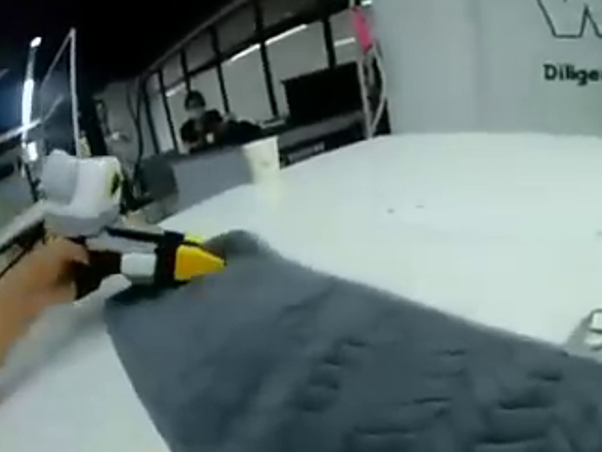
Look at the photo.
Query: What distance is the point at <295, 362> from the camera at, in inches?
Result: Roughly 8.5 in
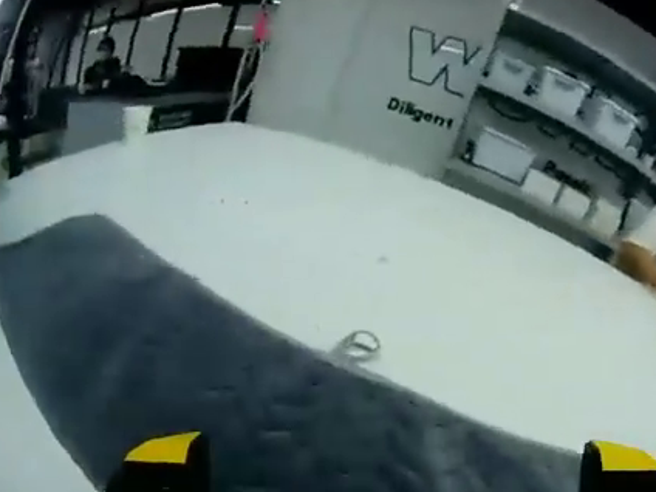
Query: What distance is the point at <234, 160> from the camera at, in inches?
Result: Roughly 25.4 in
